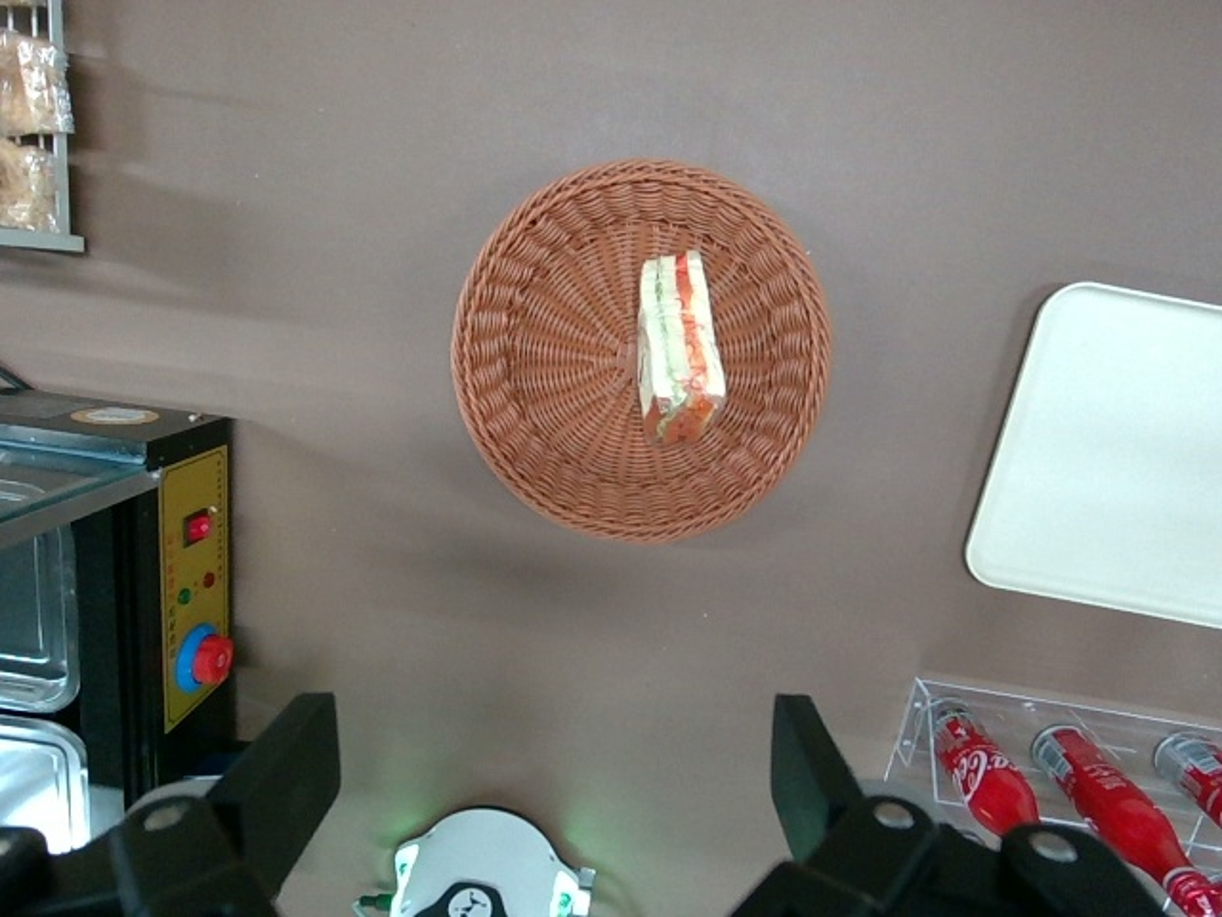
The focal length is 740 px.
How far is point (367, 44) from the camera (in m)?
0.582
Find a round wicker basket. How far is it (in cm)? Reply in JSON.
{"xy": [552, 449], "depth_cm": 63.4}
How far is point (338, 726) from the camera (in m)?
0.731
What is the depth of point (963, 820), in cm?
61.3
